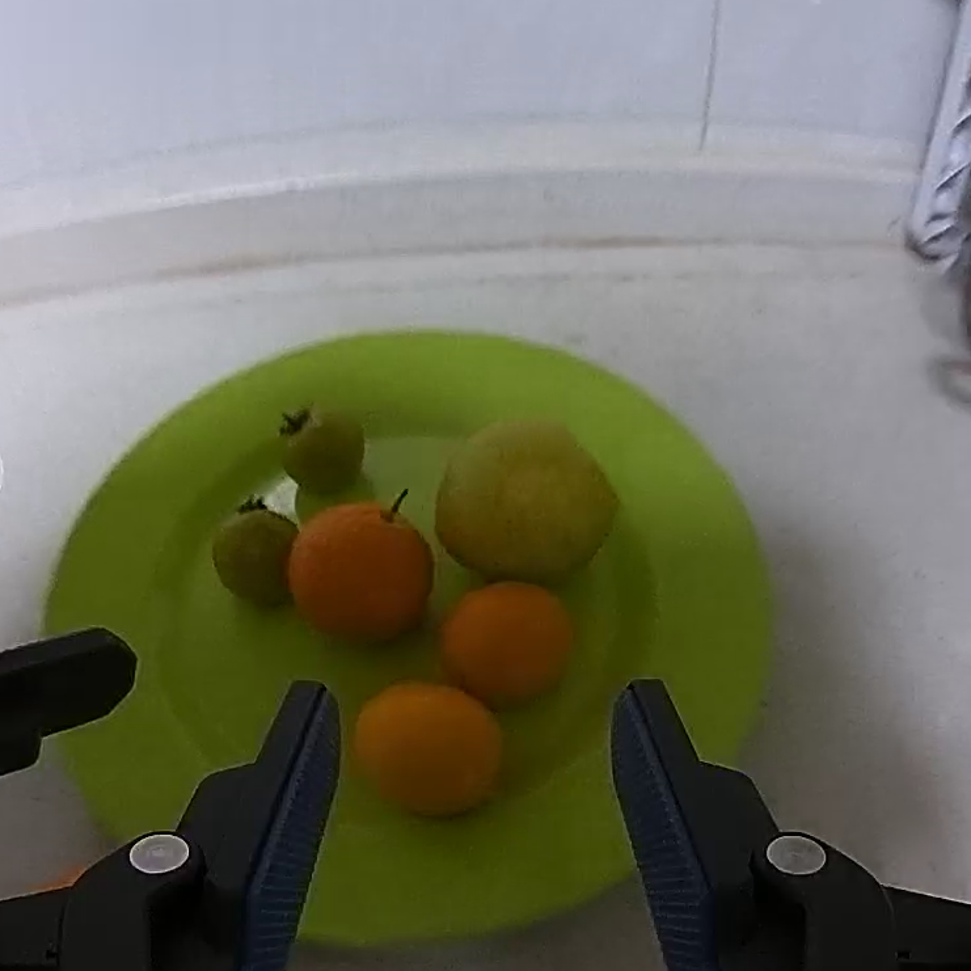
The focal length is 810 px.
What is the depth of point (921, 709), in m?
0.214
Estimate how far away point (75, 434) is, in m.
0.306
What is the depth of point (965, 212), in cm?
34.8
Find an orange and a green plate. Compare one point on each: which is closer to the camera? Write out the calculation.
Orange: at (511, 632), depth ≈ 20.5 cm
Green plate: at (671, 602), depth ≈ 22.9 cm
Comparison: 20.5 < 22.9
Closer to the camera: orange
